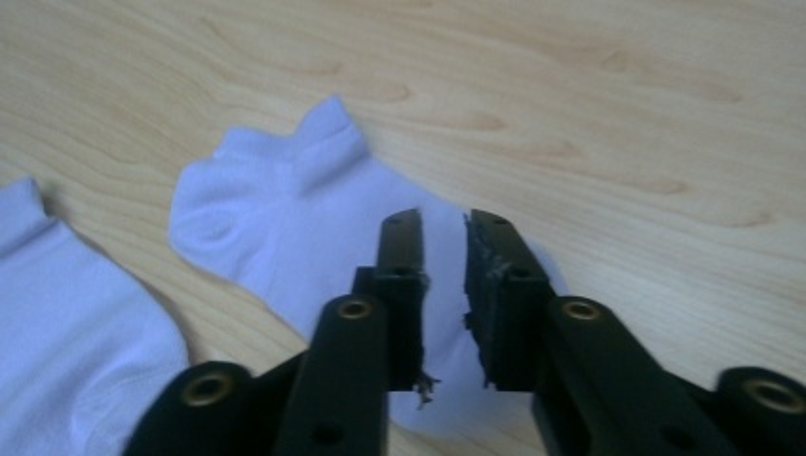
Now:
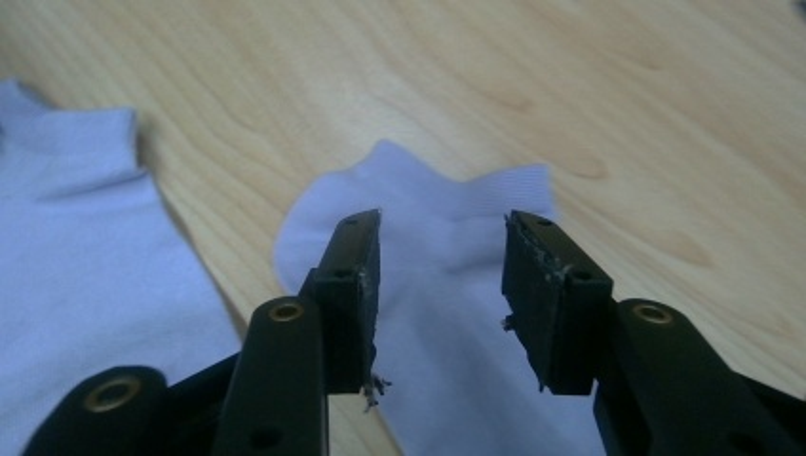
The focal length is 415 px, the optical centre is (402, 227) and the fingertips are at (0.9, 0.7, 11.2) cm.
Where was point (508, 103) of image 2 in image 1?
[324, 71]
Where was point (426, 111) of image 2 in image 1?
[262, 99]
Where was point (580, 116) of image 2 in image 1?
[381, 60]
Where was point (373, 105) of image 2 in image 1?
[222, 111]
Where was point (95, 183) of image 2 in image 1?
[18, 239]
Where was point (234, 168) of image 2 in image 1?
[129, 194]
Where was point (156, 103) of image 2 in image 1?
[55, 171]
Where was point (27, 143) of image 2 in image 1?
out of view
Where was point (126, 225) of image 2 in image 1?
[53, 261]
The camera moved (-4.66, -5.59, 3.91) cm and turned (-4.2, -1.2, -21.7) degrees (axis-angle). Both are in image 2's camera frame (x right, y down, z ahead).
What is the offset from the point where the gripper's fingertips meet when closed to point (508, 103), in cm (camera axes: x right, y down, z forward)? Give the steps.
Same point in image 1: (324, 71)
Lens distortion: small
With the camera's turn undone = (324, 71) rotated by (4.2, 1.2, 21.7) degrees = (401, 19)
Parallax in x = 401 - 508 = -107 px
Pixels from centre = 401 - 402 = -1 px
Depth = (focal length × move right - pixels from centre × move ahead) / parallax = (415 × (-4.66) - (-1) × 3.91) / (-107) = (-1933.9 - (-3.91)) / (-107) = -1929.99 / (-107) = 18.0 cm
Right of the camera = (x - centre x) × depth / focal length = (508 - 402) × 18.0 / 415 = 4.6 cm
Down from the camera = (y - centre y) × depth / focal length = (103 - 227) × 18.0 / 415 = -5.4 cm
Offset = (right, down, depth) - fingertips = (4.6, -5.4, 18.0) - (0.9, 0.7, 11.2) = (3.7, -6.1, 6.8) cm
Between the fingers? no
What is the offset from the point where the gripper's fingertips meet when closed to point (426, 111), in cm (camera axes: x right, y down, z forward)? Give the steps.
Same point in image 1: (262, 99)
Lens distortion: small
With the camera's turn undone = (262, 99) rotated by (4.2, 1.2, 21.7) degrees = (332, 24)
Parallax in x = 332 - 426 = -94 px
Pixels from centre = 332 - 402 = -70 px
Depth = (focal length × move right - pixels from centre × move ahead) / parallax = (415 × (-4.66) - (-70) × 3.91) / (-94) = (-1933.9 - (-273.7)) / (-94) = -1660.2 / (-94) = 17.7 cm
Right of the camera = (x - centre x) × depth / focal length = (426 - 402) × 17.7 / 415 = 1.0 cm
Down from the camera = (y - centre y) × depth / focal length = (111 - 227) × 17.7 / 415 = -4.9 cm
Offset = (right, down, depth) - fingertips = (1.0, -4.9, 17.7) - (0.9, 0.7, 11.2) = (0.1, -5.6, 6.5) cm
Between the fingers? no
